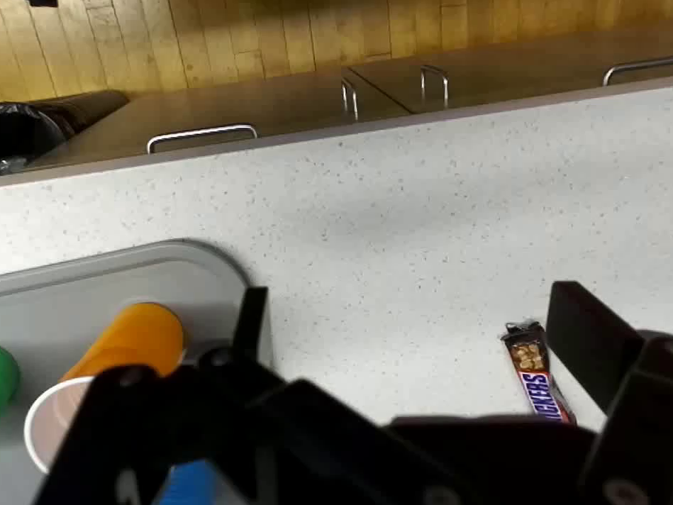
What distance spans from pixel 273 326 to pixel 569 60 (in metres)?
0.647

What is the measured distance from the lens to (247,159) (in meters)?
0.370

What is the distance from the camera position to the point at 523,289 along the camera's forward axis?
0.443 metres

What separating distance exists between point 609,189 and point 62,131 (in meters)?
0.714

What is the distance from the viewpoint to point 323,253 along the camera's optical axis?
1.339 feet

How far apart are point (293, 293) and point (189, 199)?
11.1cm

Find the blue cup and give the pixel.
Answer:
(187, 485)

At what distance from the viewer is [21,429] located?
44.2cm

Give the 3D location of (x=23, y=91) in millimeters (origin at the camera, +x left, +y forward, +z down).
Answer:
(768, 1229, -396)

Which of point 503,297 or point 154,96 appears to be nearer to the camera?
point 503,297

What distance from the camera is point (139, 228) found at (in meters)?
0.382

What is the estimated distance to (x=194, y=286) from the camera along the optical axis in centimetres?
40.4

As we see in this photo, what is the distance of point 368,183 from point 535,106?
0.432ft

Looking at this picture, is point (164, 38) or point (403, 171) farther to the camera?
point (164, 38)

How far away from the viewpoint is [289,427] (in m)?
0.087

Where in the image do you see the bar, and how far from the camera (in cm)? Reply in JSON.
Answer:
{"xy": [535, 374], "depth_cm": 45.4}

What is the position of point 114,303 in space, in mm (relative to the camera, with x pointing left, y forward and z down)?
(176, 403, 41)

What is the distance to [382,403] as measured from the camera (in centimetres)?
47.9

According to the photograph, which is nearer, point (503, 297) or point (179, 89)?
point (503, 297)
